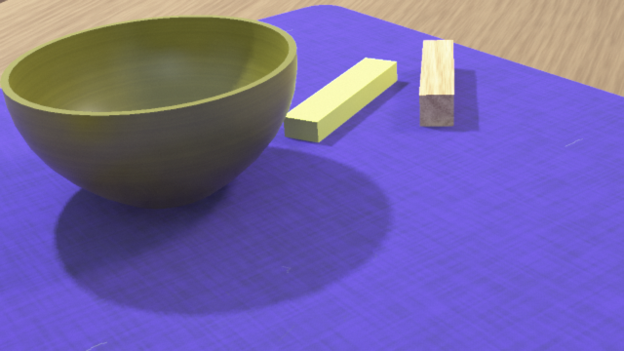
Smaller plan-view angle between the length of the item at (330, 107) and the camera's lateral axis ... 60 deg
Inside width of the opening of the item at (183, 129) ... 11 cm
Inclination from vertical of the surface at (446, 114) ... 0 deg
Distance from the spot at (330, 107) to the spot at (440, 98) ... 5 cm
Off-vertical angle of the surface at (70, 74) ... 16 deg
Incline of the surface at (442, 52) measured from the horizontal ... 0 deg
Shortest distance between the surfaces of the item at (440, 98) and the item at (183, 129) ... 7 cm
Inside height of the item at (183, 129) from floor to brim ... 5 cm
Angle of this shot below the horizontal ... 26 deg
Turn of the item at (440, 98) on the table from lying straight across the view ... 83 deg
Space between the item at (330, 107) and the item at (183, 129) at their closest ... 2 cm
